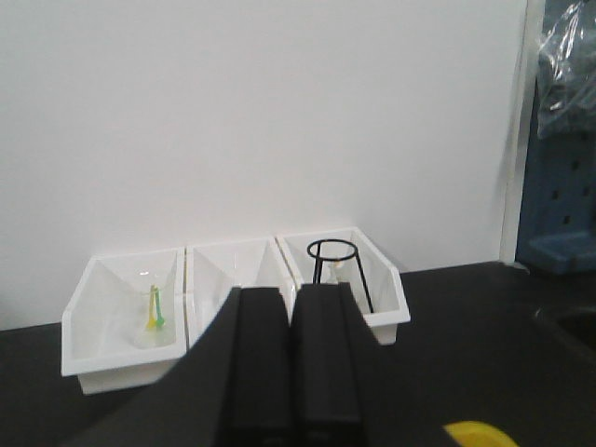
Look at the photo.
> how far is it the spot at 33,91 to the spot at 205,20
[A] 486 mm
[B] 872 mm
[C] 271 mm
C
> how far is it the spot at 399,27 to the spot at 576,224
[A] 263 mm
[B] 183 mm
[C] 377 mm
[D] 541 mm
D
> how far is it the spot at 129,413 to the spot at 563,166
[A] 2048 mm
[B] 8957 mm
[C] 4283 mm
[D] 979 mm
D
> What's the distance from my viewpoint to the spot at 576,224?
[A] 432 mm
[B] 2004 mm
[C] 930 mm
C
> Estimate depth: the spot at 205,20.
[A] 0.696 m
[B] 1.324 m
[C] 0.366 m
A
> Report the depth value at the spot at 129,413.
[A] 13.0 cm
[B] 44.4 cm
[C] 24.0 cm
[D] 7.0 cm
D
